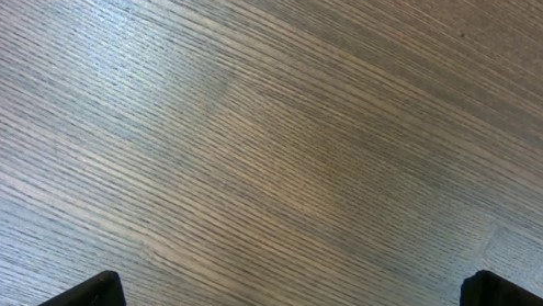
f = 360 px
The photo places the point at (360, 190) at a depth of 181 mm.
In camera coordinates, the point at (511, 94) has a depth of 180 mm.
The point at (269, 135) has a depth from the camera of 176 mm.
The point at (511, 94) and the point at (247, 298) are 176 mm apart.
The point at (247, 298) sits 183 mm from the camera.
The point at (22, 155) lies at roughly 173 mm from the camera.
